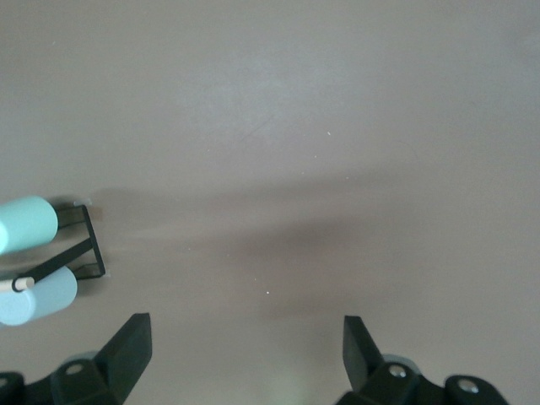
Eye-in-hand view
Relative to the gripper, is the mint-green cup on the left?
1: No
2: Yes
2
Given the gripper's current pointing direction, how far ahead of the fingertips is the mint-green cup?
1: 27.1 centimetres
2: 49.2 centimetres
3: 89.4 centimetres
1
